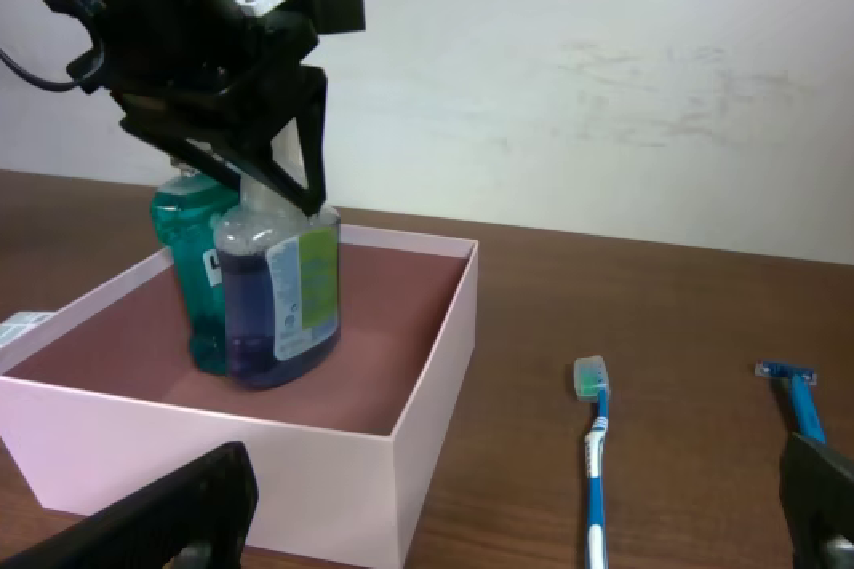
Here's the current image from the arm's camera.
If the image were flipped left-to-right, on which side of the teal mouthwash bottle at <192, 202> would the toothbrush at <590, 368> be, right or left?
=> Left
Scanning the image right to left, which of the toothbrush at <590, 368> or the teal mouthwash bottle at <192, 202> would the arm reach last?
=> The teal mouthwash bottle
